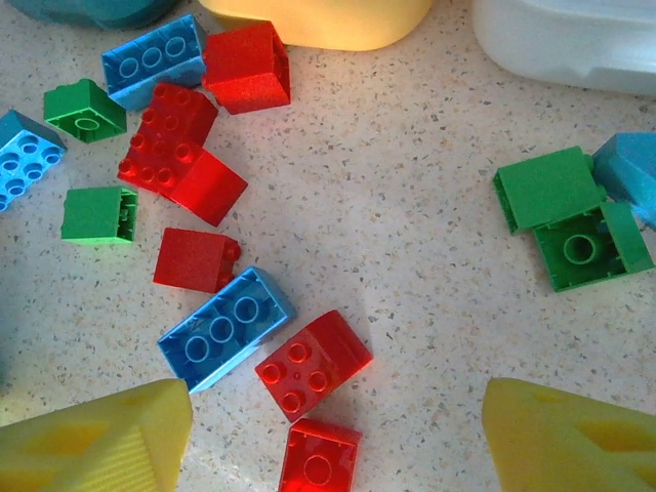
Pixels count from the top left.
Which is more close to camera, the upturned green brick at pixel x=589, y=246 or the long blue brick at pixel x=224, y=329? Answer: the upturned green brick
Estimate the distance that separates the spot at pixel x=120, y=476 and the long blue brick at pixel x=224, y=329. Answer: about 14.4 centimeters
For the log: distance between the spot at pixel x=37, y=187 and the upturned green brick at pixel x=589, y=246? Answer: about 32.6 centimeters
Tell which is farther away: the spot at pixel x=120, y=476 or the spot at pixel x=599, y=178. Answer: the spot at pixel x=599, y=178
